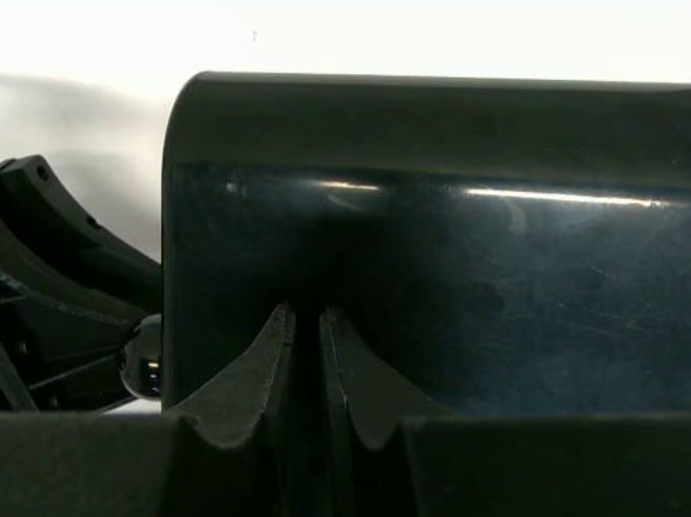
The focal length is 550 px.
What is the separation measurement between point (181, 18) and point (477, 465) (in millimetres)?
335

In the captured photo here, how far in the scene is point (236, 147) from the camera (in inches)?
5.76

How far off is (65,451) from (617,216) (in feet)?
0.453

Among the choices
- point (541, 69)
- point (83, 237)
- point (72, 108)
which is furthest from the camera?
point (72, 108)

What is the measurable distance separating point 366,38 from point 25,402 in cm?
24.6

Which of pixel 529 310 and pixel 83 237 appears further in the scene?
pixel 83 237

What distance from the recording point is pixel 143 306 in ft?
0.852

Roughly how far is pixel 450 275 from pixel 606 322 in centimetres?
4.1

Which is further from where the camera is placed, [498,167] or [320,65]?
[320,65]

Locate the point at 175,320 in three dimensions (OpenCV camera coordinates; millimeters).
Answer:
(-48, 17, 155)

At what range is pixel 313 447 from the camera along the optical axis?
152 mm

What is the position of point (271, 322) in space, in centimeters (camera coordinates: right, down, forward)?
(-1.7, 1.5, 12.9)

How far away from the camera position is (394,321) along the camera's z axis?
14.8 centimetres

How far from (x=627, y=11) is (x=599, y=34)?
1.7 cm

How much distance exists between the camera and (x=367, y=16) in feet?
0.995

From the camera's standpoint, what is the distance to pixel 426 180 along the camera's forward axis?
0.142 m

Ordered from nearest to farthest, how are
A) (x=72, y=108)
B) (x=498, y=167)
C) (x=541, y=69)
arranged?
(x=498, y=167), (x=541, y=69), (x=72, y=108)

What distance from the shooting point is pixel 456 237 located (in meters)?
0.143

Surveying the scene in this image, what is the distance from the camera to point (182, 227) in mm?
149

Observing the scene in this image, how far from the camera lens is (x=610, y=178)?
0.458 ft

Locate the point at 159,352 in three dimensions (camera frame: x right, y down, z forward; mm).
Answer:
(-62, 31, 182)

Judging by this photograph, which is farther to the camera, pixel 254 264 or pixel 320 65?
pixel 320 65

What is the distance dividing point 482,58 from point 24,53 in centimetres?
27.6
